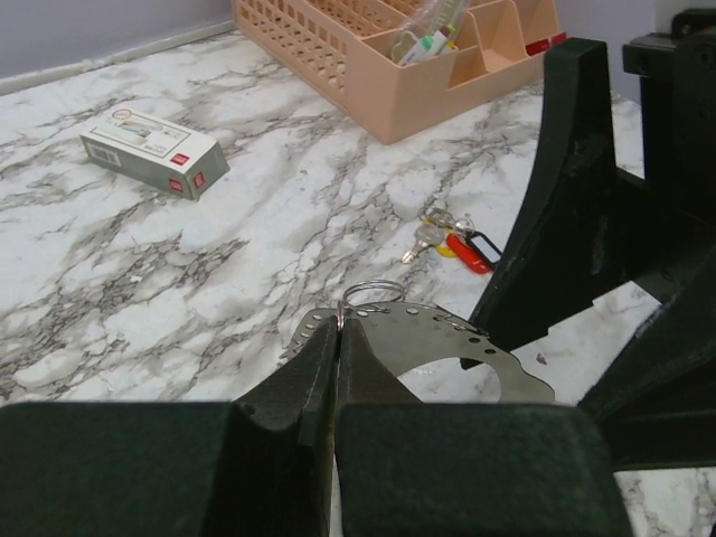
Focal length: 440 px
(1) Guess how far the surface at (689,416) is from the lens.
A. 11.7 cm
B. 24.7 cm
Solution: A. 11.7 cm
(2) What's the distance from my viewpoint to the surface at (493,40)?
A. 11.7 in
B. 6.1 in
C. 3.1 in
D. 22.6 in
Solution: D. 22.6 in
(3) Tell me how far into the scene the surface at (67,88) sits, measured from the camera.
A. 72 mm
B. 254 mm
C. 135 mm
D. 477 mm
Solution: D. 477 mm
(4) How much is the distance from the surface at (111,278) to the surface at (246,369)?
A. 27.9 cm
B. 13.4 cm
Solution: B. 13.4 cm
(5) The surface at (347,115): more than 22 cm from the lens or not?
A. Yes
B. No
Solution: A. Yes
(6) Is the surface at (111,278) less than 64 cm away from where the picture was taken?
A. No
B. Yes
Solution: B. Yes
